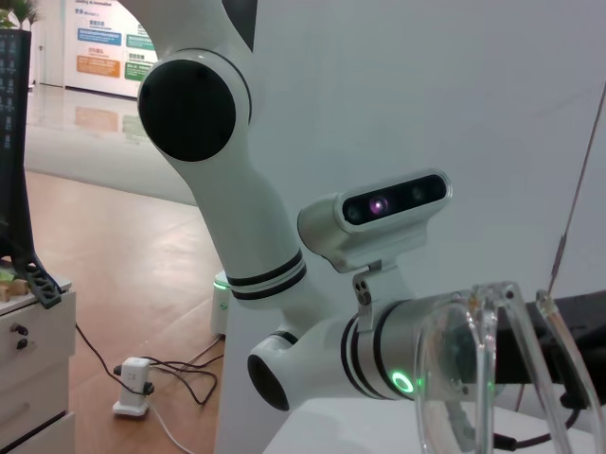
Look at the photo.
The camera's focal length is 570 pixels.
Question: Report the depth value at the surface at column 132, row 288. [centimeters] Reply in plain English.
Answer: Looks like 257 cm.

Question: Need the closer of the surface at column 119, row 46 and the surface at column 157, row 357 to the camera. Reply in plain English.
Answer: The surface at column 157, row 357 is closer to the camera.

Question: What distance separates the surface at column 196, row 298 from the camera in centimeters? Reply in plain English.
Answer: Maybe 257 cm.

